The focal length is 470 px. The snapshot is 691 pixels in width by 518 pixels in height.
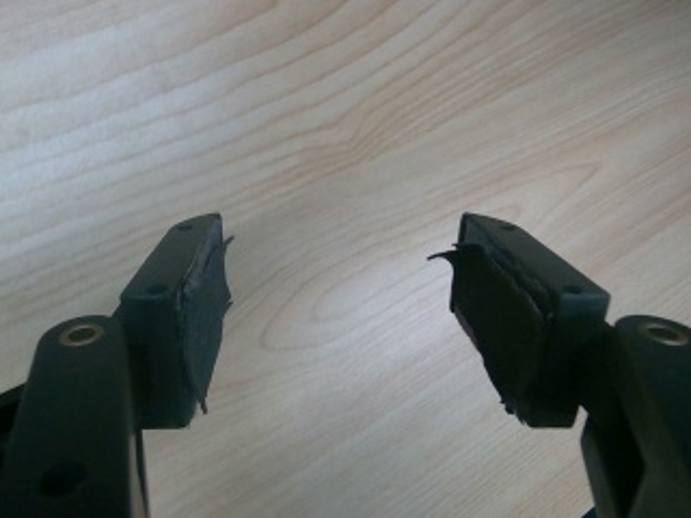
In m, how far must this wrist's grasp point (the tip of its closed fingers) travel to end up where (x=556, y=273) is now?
0.04

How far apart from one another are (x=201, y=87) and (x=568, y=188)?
166mm

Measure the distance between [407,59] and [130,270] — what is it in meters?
0.14

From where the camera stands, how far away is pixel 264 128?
0.588ft

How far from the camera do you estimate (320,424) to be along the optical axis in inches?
6.83

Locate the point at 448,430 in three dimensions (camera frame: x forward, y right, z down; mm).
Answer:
(189, 40, 68)

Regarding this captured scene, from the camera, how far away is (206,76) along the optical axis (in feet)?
0.57

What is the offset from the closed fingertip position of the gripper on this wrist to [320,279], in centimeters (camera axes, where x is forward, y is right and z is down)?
(6.8, -1.0, 0.6)

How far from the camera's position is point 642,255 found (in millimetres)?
230

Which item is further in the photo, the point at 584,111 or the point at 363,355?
the point at 584,111

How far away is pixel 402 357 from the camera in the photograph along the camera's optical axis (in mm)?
187

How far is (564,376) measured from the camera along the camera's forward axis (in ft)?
0.27

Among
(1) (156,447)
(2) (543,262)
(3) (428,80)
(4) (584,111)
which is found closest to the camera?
(2) (543,262)

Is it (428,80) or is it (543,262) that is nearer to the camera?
(543,262)

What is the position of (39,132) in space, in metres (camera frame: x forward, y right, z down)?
(0.153, -0.106, -0.044)

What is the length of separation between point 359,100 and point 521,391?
5.58 inches

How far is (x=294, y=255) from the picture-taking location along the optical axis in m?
0.18

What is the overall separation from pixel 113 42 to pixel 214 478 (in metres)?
0.16

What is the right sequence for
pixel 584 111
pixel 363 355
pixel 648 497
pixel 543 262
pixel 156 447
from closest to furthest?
pixel 648 497 → pixel 543 262 → pixel 156 447 → pixel 363 355 → pixel 584 111

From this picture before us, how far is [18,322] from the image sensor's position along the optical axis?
14.5cm

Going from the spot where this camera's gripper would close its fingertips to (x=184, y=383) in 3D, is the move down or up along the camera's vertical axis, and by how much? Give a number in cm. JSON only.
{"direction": "down", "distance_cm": 1.9}

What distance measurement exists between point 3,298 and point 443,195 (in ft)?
0.55

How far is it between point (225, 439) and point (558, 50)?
226 millimetres

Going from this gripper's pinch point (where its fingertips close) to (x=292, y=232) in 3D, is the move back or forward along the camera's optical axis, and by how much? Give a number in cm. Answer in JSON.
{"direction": "forward", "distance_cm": 6.6}

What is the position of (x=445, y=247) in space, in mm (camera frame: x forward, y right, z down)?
(198, 41, -5)

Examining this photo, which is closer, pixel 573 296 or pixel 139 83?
pixel 573 296

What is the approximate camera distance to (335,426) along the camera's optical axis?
17.5cm
